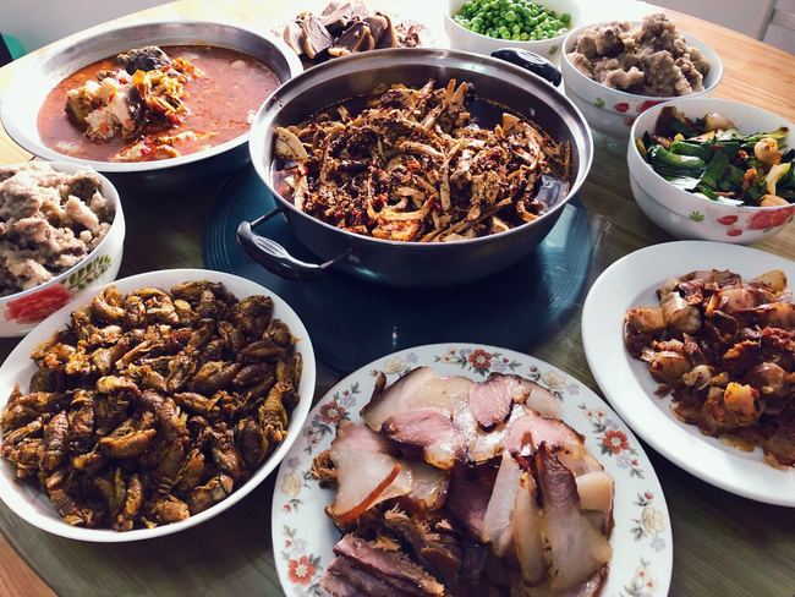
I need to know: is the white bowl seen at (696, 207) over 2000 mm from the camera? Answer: No
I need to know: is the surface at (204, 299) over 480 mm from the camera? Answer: Yes
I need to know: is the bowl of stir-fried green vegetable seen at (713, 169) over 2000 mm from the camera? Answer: No
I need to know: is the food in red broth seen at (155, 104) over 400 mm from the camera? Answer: Yes
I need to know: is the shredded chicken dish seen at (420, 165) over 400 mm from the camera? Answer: Yes
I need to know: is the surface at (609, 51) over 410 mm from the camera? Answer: Yes
